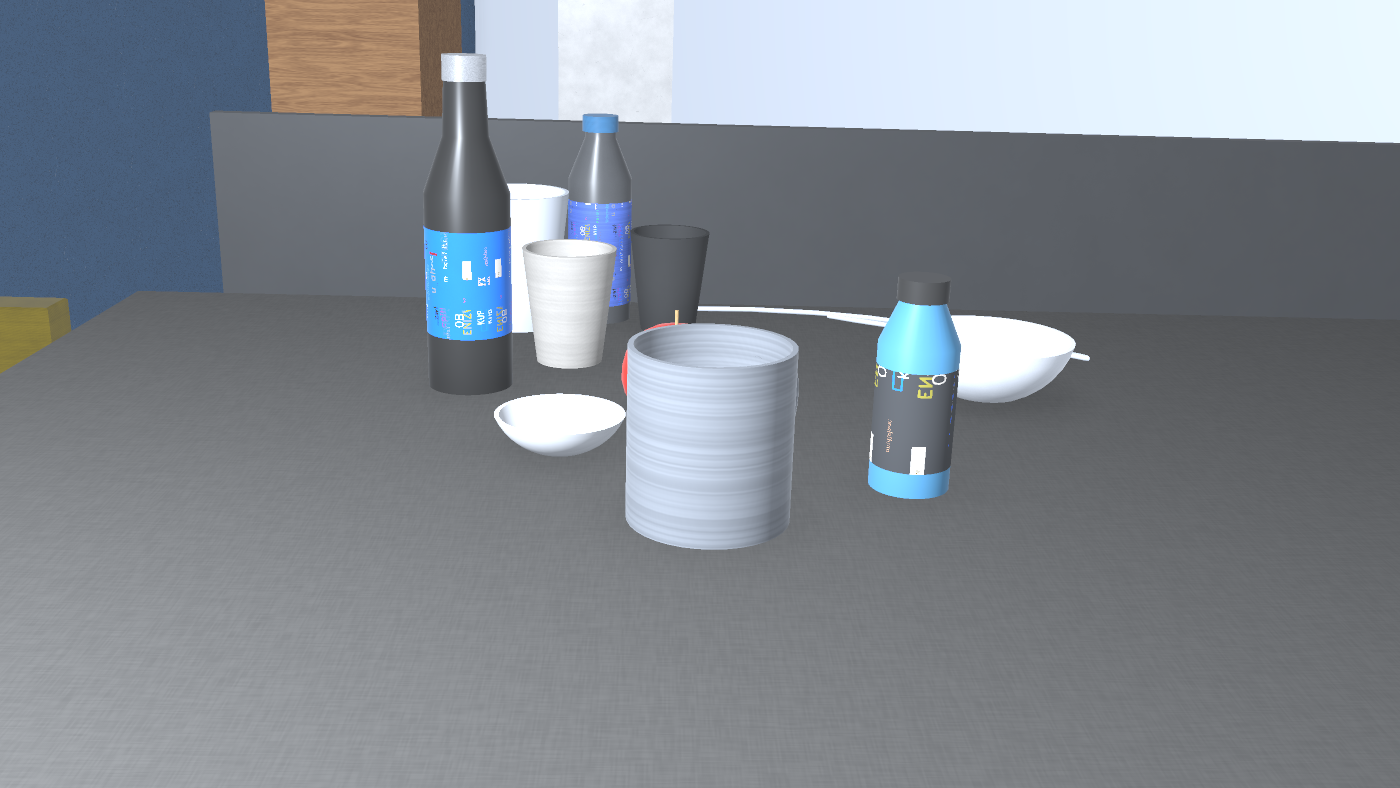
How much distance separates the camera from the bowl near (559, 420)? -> roughly 34.2 inches
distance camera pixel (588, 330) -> roughly 39.5 inches
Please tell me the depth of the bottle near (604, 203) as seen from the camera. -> roughly 43.7 inches
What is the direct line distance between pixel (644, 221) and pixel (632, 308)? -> roughly 11.5 inches
